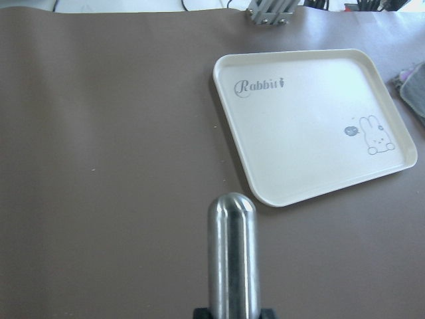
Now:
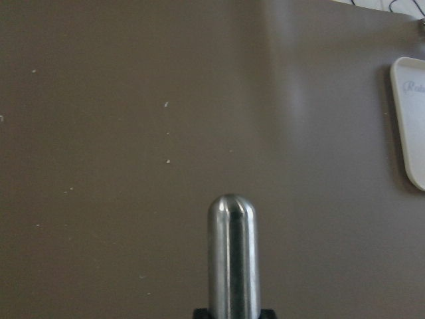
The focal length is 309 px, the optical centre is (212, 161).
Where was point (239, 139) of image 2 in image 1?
out of view
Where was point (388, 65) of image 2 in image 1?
[211, 69]
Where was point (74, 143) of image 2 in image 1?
out of view
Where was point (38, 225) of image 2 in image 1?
out of view
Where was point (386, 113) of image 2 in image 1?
[218, 125]
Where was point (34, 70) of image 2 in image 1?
out of view
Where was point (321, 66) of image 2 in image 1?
[117, 89]
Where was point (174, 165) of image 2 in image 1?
out of view
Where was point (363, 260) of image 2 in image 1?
out of view
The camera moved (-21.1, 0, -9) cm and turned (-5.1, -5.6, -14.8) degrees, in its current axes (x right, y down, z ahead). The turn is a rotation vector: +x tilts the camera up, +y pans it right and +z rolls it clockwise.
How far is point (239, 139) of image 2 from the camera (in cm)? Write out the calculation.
Same point in image 1: out of view, so can't triangulate
Depth ~ 39.9 cm
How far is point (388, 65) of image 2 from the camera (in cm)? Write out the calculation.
Same point in image 1: (211, 69)
Lens distortion: small
Without the rotation = (211, 69) rotated by (5.1, 5.6, 14.8) degrees = (270, 44)
Parallax in x = 270 - 388 = -118 px
Pixels from centre = 270 - 212 = 58 px
Depth = (focal length * move right - pixels from centre * move ahead) / parallax = (309 * (-21.1) - 58 * (-9)) / (-118) = (-6519.9 - (-522)) / (-118) = -5997.9 / (-118) = 50.8 cm
